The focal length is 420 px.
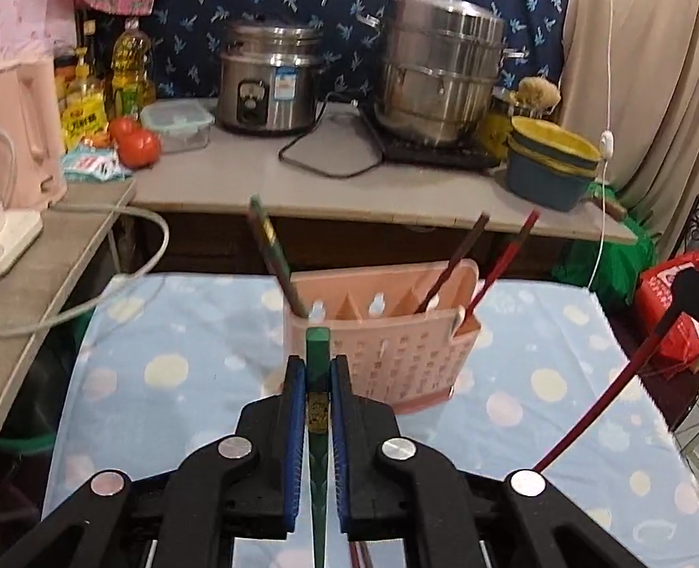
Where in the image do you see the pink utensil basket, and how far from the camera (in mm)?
(404, 353), 363 mm

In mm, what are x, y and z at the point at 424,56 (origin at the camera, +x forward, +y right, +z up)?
(746, 159, 455)

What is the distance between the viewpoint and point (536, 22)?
37.33 inches

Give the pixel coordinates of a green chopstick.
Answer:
[318,469]

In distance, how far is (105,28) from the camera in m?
0.876

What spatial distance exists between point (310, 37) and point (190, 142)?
14.17 inches

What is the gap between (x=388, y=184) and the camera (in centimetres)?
79.9

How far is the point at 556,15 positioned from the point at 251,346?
1.230 meters

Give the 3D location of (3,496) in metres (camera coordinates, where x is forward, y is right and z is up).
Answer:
(0.388, -0.491, -0.325)

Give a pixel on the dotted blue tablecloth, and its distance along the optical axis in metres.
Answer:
[154,368], 0.426 metres

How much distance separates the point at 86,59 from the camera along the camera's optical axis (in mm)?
743

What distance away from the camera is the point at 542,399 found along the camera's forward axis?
1.501 ft

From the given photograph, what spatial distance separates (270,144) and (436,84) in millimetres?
388

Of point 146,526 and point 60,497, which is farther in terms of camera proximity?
point 60,497

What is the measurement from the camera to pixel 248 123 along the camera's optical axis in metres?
0.866

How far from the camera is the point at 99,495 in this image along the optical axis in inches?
2.35

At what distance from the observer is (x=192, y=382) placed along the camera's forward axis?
42.2 centimetres

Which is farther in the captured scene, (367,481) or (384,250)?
(384,250)

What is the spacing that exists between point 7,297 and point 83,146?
1.468 ft

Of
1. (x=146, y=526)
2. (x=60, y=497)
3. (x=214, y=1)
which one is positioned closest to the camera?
(x=146, y=526)
